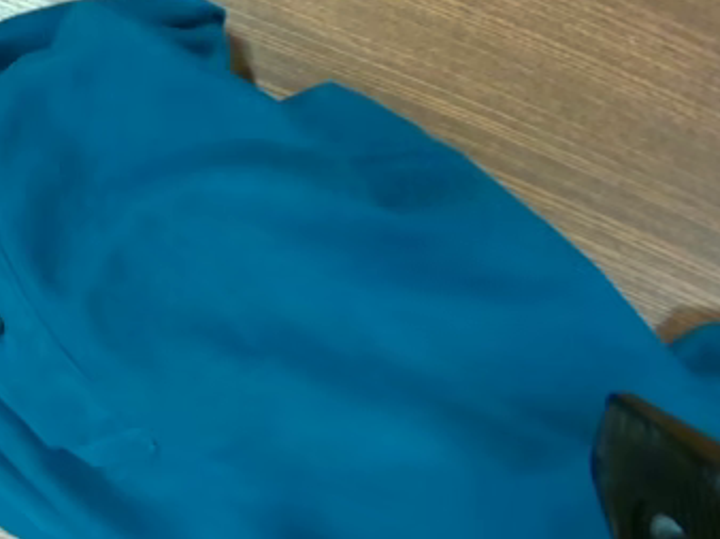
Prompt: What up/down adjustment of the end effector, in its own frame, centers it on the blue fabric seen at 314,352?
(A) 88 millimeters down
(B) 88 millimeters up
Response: A

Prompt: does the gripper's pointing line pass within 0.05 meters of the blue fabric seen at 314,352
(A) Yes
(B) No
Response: B

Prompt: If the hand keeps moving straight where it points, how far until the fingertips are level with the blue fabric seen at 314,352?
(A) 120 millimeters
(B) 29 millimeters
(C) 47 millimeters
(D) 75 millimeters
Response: A

